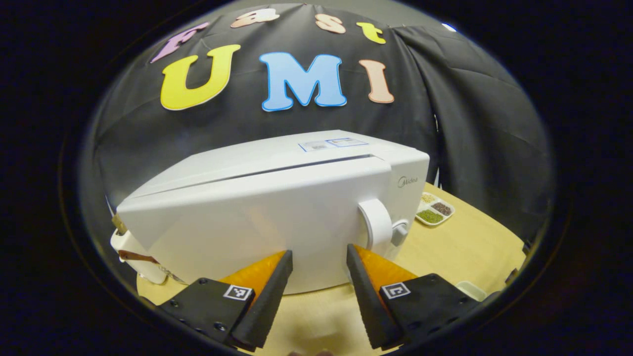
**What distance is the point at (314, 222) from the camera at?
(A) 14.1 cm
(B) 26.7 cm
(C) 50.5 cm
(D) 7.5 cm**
A

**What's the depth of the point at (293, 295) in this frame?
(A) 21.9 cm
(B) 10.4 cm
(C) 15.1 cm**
A

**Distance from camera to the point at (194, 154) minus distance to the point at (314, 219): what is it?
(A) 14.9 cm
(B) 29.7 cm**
B

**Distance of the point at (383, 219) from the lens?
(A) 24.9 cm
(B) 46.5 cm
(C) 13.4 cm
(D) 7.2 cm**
C

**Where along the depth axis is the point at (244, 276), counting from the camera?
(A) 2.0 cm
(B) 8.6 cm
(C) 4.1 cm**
B

